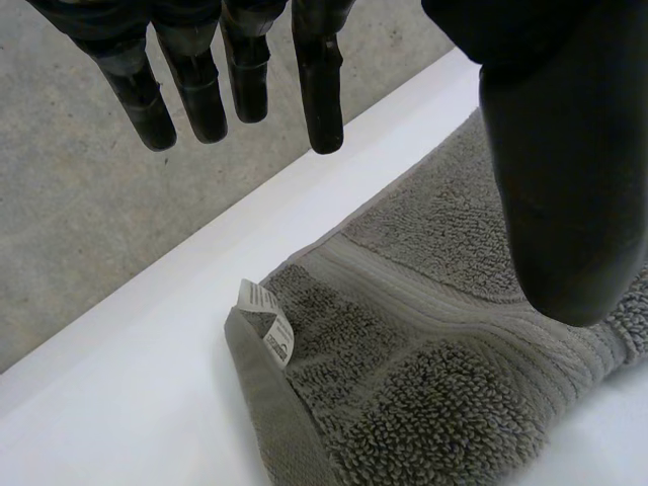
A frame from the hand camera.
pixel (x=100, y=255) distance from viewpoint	0.517 m
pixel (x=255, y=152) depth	0.584 m
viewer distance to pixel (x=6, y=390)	0.448 m
